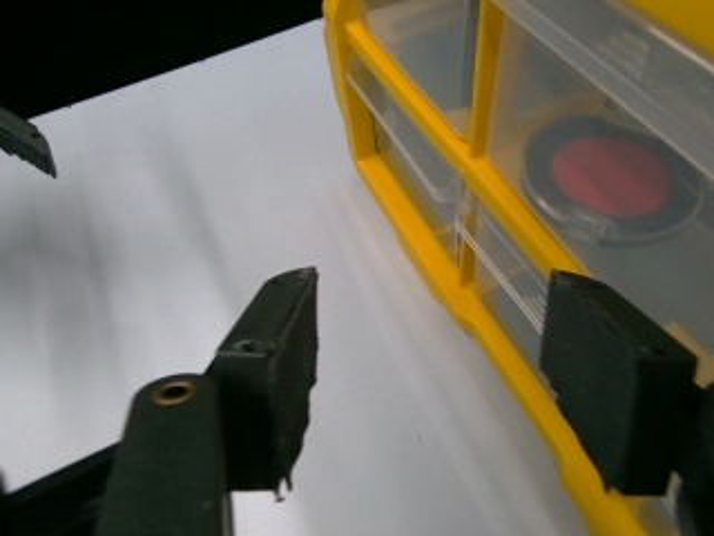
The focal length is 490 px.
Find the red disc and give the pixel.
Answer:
(610,175)

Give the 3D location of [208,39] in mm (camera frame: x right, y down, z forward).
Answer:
(-171, -265, 569)

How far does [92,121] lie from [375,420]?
0.367 meters

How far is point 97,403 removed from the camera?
11.32 inches

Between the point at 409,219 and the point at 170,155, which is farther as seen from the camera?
the point at 170,155

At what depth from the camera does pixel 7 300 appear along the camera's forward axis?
338 mm

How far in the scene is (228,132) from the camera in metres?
0.407

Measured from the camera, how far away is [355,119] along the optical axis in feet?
1.014

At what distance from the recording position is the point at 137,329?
312 mm

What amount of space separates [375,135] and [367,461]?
0.660ft

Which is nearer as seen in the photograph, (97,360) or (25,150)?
(25,150)

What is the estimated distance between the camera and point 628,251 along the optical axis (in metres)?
0.139

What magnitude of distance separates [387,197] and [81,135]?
28.8 centimetres

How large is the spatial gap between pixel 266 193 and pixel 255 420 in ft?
1.002

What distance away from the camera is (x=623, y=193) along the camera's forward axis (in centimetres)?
13.4

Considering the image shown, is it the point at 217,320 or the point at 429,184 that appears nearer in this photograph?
the point at 429,184

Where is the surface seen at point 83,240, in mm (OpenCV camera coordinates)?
(-198, -20, 360)

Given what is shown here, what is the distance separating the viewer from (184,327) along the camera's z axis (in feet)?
1.012
